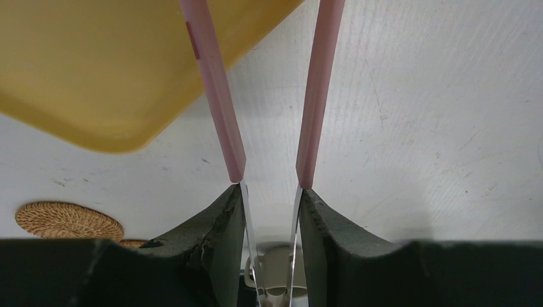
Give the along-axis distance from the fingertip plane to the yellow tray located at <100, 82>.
Estimated 49 mm.
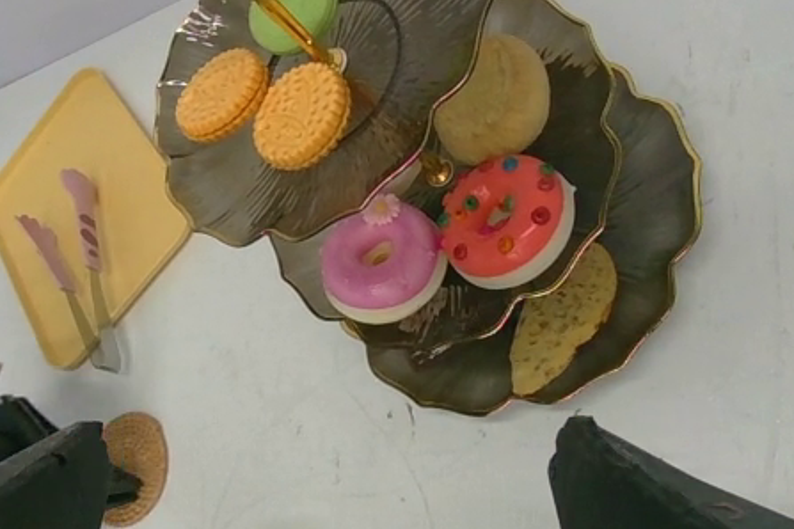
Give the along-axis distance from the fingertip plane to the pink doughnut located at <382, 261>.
Estimated 210 mm.
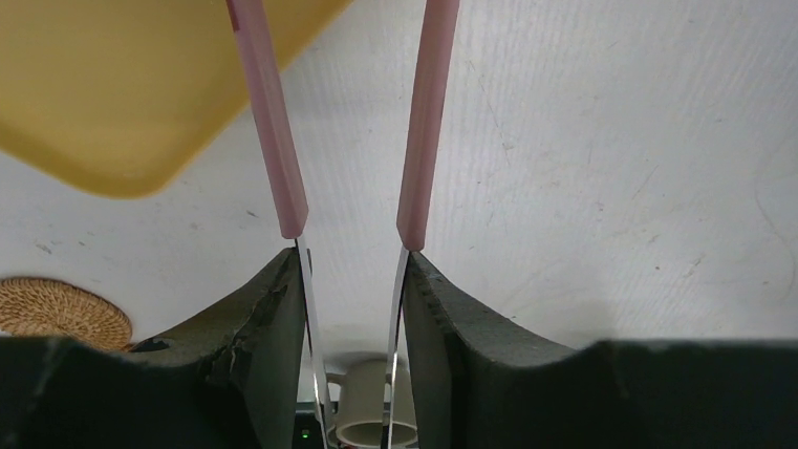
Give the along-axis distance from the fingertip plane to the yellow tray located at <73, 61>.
Estimated 73 mm.
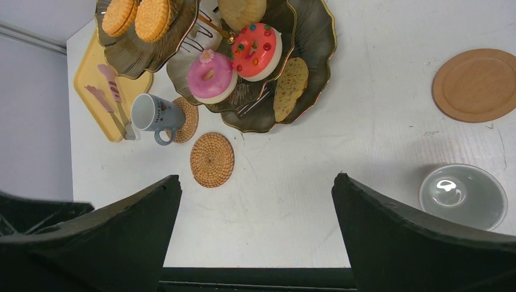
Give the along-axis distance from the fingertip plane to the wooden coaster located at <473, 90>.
Estimated 173 mm.
